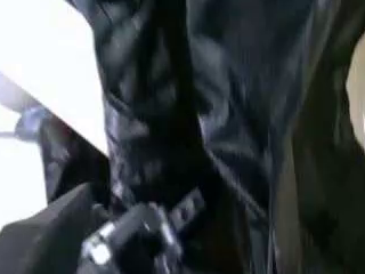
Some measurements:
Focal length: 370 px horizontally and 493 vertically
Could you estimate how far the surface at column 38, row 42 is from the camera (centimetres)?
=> Seen from the camera, the surface at column 38, row 42 lies at a depth of 62.8 centimetres.
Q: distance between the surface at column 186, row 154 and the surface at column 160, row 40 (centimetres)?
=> The surface at column 186, row 154 and the surface at column 160, row 40 sit about 5.4 centimetres from each other.
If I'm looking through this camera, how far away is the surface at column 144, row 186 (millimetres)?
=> The camera is separated from the surface at column 144, row 186 by 228 millimetres.
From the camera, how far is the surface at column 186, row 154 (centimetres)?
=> The surface at column 186, row 154 lies at roughly 22.5 centimetres from the camera.
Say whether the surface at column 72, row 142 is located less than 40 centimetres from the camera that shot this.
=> no
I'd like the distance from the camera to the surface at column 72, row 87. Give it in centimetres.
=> In this image, the depth of the surface at column 72, row 87 is roughly 69.9 centimetres.
